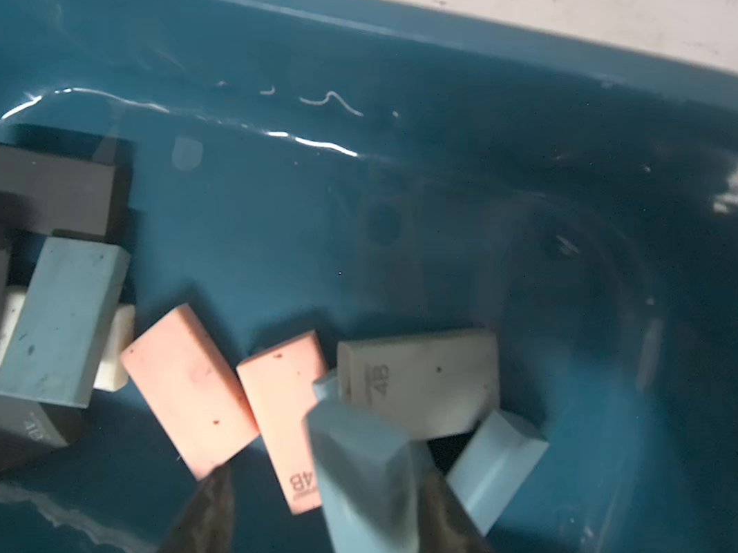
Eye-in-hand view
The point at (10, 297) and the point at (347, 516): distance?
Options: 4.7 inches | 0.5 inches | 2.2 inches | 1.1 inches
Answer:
4.7 inches
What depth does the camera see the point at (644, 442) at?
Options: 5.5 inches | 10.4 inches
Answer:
5.5 inches
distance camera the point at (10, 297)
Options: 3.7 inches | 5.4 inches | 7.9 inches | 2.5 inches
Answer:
5.4 inches
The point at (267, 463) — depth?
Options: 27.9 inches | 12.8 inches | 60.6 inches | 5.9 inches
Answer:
5.9 inches
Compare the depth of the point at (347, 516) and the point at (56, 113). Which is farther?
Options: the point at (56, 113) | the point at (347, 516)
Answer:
the point at (56, 113)
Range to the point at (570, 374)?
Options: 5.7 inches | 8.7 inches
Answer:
5.7 inches
